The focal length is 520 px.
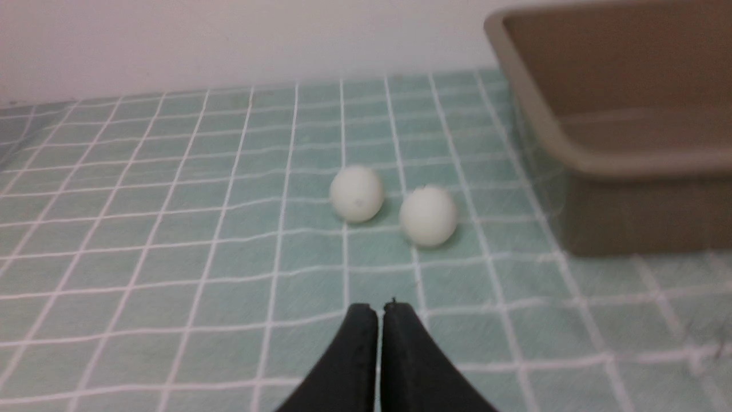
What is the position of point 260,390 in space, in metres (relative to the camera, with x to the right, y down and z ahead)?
(-0.058, 0.096, 0.279)

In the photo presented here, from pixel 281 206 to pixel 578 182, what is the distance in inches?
8.52

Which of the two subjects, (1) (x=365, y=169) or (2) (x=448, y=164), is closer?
(1) (x=365, y=169)

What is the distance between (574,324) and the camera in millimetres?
306

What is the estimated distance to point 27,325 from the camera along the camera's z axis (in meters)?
0.318

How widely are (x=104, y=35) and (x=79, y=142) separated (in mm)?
118

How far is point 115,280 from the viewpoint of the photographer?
34.8cm

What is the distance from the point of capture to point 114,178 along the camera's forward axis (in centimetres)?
44.5

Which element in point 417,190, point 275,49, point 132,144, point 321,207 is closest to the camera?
point 417,190

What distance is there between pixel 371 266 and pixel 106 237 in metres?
0.200

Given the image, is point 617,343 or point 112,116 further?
point 112,116

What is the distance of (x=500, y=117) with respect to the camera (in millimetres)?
489

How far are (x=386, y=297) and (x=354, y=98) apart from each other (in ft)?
0.899

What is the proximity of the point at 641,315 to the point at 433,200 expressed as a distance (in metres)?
0.142

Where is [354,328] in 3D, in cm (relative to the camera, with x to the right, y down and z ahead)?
(-0.3, 2.3, 10.0)

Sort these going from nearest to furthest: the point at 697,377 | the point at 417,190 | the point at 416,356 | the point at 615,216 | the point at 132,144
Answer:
the point at 416,356, the point at 697,377, the point at 615,216, the point at 417,190, the point at 132,144

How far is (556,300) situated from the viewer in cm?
31.9

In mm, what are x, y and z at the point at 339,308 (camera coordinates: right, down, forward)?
(-18, 60, 320)

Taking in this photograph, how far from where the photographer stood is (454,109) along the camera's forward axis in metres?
0.506

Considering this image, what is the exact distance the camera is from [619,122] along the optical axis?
46.2 centimetres

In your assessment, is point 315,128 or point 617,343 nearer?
point 617,343

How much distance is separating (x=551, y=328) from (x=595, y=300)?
0.124ft

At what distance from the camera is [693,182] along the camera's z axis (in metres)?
0.281
